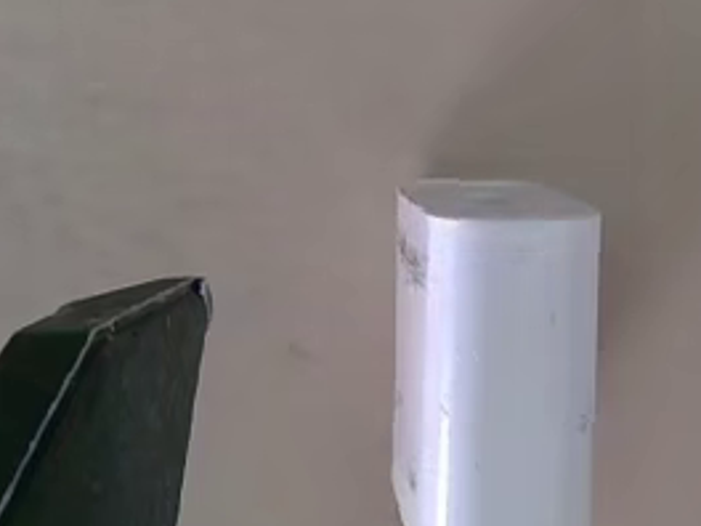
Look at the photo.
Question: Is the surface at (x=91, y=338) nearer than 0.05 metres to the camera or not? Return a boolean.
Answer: False

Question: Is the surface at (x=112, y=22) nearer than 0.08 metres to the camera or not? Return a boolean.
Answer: False

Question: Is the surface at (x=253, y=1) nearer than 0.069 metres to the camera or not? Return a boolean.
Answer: False

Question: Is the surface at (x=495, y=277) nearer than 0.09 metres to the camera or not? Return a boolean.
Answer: False

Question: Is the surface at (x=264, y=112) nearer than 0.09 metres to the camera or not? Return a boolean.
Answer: False

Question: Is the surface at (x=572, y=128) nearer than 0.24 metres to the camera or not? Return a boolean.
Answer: True

